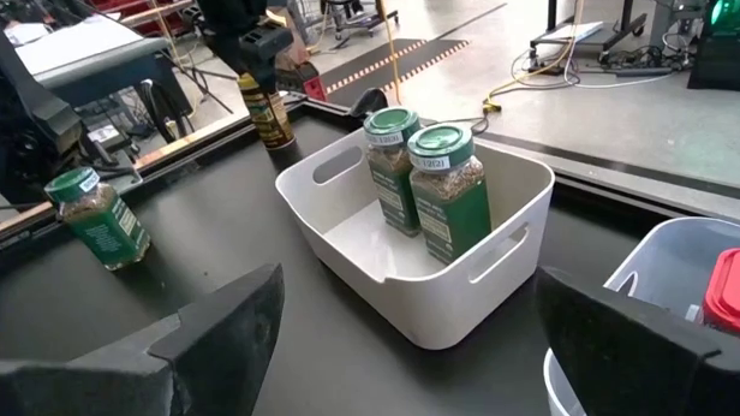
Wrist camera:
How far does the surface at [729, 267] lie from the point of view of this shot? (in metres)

0.167

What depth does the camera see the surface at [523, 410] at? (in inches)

8.7

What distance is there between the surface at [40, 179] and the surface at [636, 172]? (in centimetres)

193.4

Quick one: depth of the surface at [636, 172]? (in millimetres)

1633

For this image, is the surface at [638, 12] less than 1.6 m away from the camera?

No.

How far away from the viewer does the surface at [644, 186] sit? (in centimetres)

155.1

